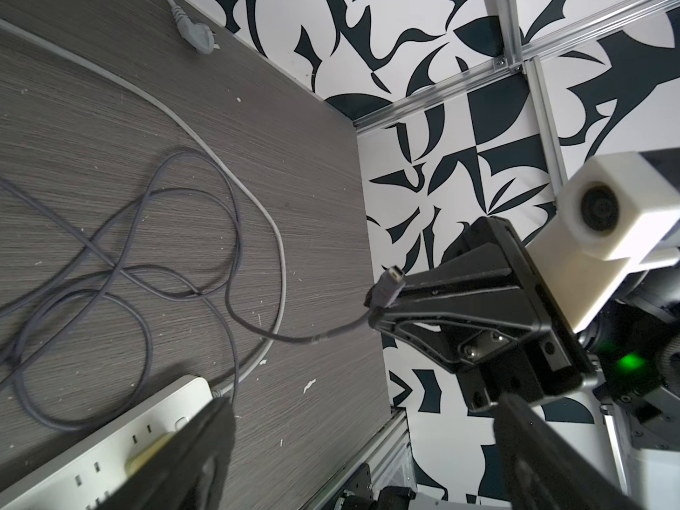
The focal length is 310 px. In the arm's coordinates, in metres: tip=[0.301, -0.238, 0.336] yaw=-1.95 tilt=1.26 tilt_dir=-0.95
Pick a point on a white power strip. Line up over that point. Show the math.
White power strip: at (66, 488)
Going straight down, the gripper lands at: (5, 409)
Gap right in the picture ≈ 0.045 m
Gap up in the picture ≈ -0.051 m
Picture right, in the arm's axes = (cos(yaw), sin(yaw)) = (cos(-1.95), sin(-1.95)) = (-0.370, -0.929)
Picture up, in the arm's axes = (-sin(yaw), cos(yaw)) = (0.929, -0.370)
Move = gap right * picture right + gap up * picture up = 0.045 * (-0.370, -0.929) + (-0.051) * (0.929, -0.370) = (-0.064, -0.023) m
Target = tip + move = (0.301, -0.238) + (-0.064, -0.023) = (0.237, -0.261) m
Distance to move = sqrt((-0.064)^2 + (-0.023)^2) = 0.068 m
Lined up to begin with (within 0.02 m)? 0.068 >= 0.02, so no
